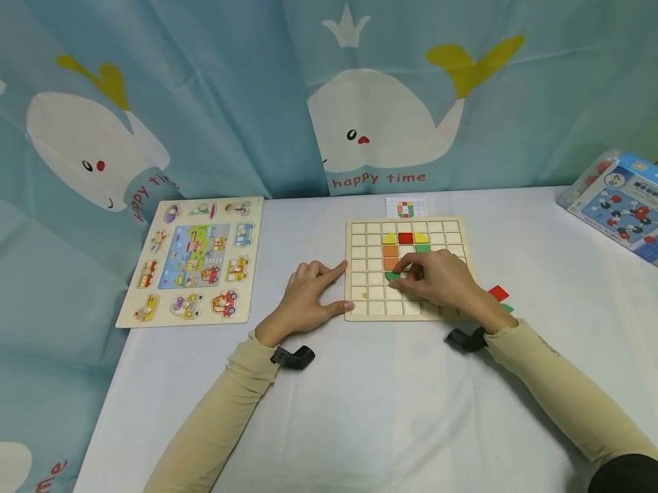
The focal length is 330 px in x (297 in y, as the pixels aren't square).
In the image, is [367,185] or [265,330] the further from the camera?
[367,185]

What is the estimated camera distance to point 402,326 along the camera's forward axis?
0.513 m

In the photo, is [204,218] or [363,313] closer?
[363,313]

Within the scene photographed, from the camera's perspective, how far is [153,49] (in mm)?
408

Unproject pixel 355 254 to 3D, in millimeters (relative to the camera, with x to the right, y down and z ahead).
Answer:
(49, 17, 598)

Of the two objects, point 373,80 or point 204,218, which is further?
point 204,218

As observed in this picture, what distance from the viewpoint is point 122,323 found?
568 millimetres

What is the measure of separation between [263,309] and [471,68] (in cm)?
50.2

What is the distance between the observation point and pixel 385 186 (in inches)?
25.77

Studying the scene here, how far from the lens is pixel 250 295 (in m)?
0.577

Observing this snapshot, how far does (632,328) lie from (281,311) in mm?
537

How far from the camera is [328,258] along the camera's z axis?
593 mm

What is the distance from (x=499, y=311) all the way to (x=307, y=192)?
0.473 m

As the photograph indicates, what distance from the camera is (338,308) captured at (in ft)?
1.733

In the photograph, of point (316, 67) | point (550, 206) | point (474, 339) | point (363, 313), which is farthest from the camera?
point (550, 206)

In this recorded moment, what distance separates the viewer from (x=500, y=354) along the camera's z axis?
42.0 cm

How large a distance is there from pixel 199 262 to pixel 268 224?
15.1 centimetres

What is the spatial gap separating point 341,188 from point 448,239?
0.235 meters

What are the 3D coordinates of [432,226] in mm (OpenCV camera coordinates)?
(198, -42, 612)

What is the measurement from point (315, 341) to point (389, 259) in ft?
0.664

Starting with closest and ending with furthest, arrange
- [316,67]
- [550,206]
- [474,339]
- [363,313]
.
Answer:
[316,67]
[474,339]
[363,313]
[550,206]

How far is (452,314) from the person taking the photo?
51.6cm

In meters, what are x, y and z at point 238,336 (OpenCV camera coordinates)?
(-0.151, 0.169, 0.555)
